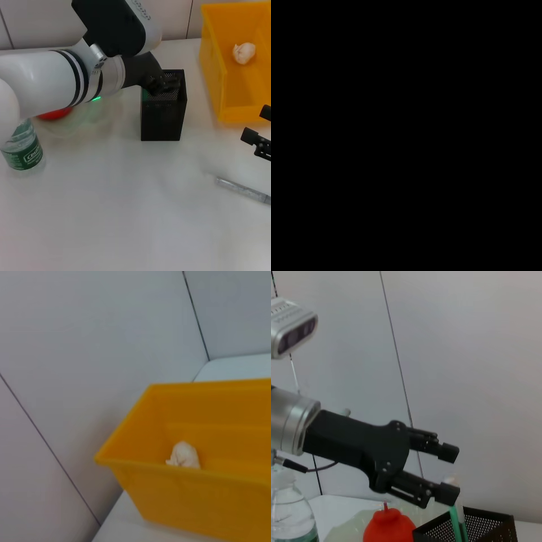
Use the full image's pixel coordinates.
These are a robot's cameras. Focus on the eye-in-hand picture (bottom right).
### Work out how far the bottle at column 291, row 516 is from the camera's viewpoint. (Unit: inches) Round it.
18 inches.

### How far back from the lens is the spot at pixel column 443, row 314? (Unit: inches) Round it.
25 inches.

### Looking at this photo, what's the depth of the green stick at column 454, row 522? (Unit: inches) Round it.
15 inches.

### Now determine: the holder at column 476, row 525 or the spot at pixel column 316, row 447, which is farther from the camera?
The holder at column 476, row 525.

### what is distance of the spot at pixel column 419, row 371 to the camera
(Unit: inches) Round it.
27 inches.

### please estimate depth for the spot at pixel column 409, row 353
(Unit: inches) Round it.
27 inches.

